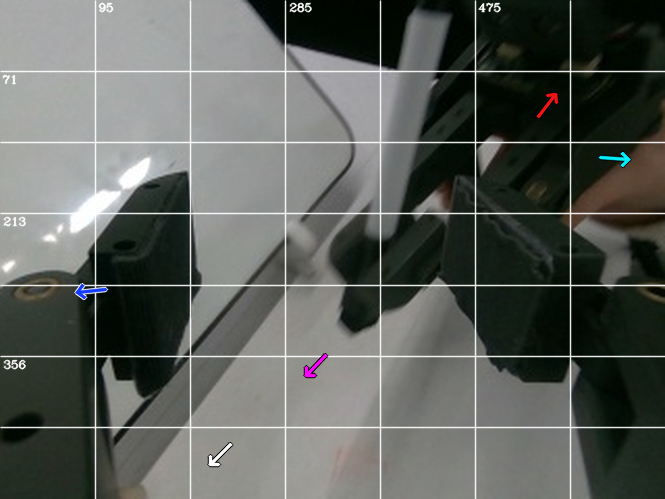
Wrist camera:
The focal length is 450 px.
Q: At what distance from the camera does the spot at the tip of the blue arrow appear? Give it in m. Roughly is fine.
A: 0.07
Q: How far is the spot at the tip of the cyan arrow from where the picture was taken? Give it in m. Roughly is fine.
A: 0.18
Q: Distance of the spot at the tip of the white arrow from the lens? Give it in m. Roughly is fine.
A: 0.21
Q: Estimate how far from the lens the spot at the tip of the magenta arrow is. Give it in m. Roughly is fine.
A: 0.25
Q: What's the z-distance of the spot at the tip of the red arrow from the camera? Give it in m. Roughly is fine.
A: 0.17
